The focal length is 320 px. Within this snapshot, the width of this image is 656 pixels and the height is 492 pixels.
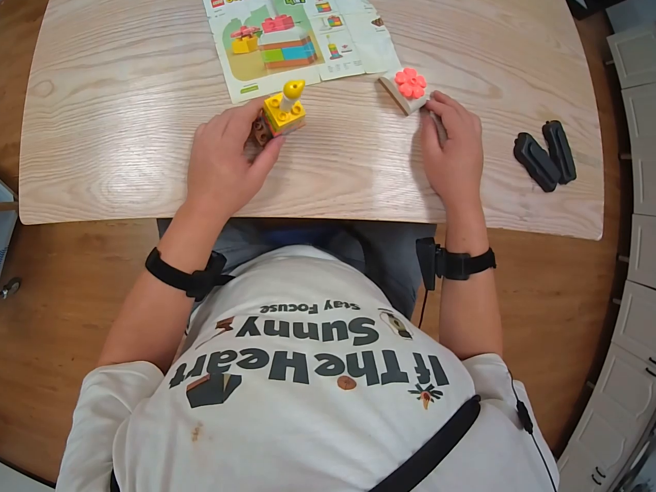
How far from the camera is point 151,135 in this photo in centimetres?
35.4

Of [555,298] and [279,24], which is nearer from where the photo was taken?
[279,24]

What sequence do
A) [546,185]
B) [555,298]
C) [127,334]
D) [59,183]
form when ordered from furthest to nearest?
[555,298] → [546,185] → [59,183] → [127,334]

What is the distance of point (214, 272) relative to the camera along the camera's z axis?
0.39 m

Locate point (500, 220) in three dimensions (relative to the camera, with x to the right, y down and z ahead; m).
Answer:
(0.270, -0.043, 0.441)

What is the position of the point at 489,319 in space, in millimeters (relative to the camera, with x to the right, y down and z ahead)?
(215, 91, 372)

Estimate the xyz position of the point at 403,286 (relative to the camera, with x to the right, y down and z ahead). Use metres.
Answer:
(0.141, 0.072, 0.572)

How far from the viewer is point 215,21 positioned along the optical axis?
0.34 meters

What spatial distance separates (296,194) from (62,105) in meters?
0.38

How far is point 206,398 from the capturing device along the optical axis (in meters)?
0.20

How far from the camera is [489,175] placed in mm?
430

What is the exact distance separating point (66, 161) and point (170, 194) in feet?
0.59

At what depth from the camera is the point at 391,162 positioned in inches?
16.02

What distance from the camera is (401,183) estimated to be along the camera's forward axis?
41.3 cm

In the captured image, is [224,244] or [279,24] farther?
[224,244]

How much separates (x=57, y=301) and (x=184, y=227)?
48.84 inches

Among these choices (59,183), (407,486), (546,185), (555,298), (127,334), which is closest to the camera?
(407,486)

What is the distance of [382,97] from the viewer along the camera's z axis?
39.2 centimetres

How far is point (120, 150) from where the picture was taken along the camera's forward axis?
0.35 metres

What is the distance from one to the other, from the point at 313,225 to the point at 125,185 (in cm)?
37.7

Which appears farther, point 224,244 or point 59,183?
point 224,244

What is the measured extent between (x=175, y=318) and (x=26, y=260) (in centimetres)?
128.3

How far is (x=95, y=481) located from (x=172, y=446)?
73 millimetres
